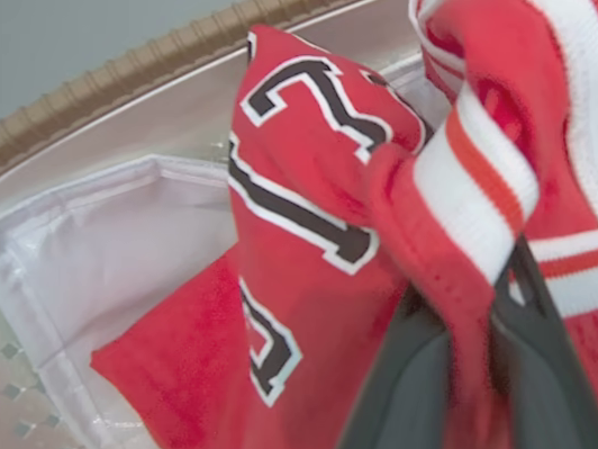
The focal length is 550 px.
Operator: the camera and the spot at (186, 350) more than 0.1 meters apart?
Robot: yes
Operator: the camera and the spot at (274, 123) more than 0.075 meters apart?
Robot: yes
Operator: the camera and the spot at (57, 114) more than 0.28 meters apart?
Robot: no
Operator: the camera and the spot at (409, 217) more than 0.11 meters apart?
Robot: no
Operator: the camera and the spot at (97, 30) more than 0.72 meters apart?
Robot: no
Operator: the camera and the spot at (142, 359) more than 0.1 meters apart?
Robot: yes
